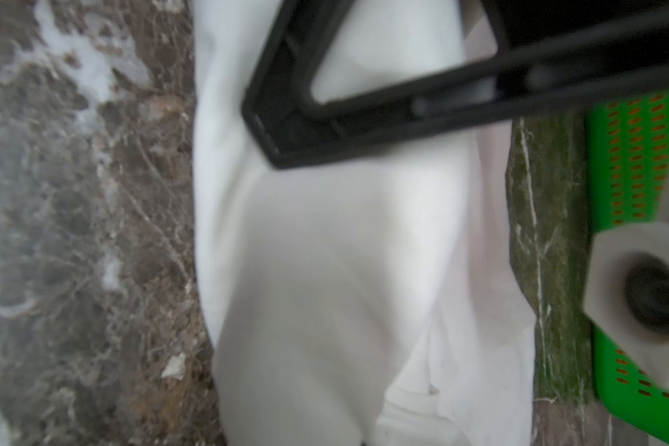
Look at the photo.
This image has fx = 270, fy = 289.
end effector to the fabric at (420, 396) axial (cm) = 2.3
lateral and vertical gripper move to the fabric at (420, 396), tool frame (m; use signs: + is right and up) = (0.055, -0.033)
